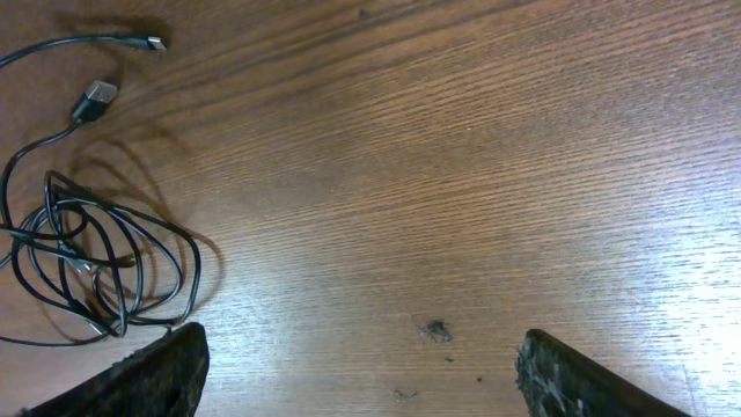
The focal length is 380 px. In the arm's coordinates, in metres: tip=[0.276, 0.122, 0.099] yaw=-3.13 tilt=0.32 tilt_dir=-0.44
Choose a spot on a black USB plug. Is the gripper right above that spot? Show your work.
Black USB plug: at (90, 105)
Spot straight below the gripper: (428, 217)
Gap right in the image ≈ -0.210 m
Gap up in the image ≈ 0.052 m
Image right, in the arm's axes = (cos(yaw), sin(yaw)) = (cos(-3.13), sin(-3.13)) = (-1.000, -0.012)
Image up, in the arm's axes = (-sin(yaw), cos(yaw)) = (0.012, -1.000)
Move = gap right * image right + gap up * image up = -0.210 * (-1.000, -0.012) + 0.052 * (0.012, -1.000) = (0.211, -0.049) m
Target = tip + move = (0.276, 0.122) + (0.211, -0.049) = (0.487, 0.073) m
Distance to move = sqrt(0.211^2 + (-0.049)^2) = 0.217 m
Lined up (within 0.02 m)? 0.217 >= 0.02, so no
